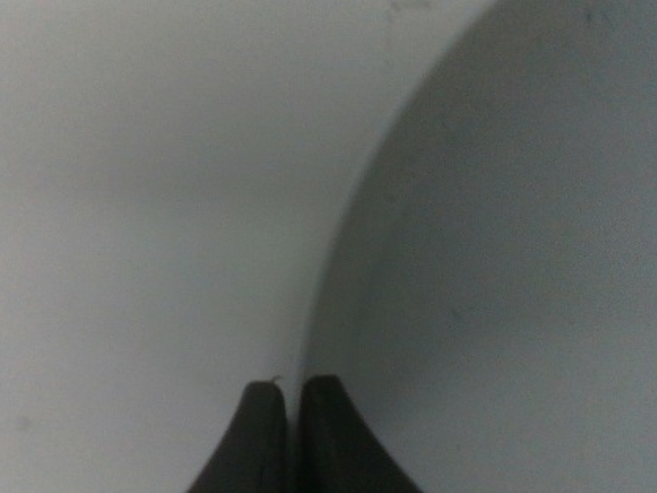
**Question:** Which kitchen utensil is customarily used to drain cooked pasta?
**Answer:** A colander

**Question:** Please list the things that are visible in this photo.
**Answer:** Two dark gripper fingers, a pale grey surface and a darker grey area with a curved edge are visible.

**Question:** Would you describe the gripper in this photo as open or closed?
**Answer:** Nearly closed

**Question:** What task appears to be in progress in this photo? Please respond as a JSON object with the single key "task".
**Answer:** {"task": "unclear from this photo"}

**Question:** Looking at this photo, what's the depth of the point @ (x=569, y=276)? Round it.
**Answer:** 6 in

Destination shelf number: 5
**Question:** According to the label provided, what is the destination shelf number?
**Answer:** The destination shelf number is 5.

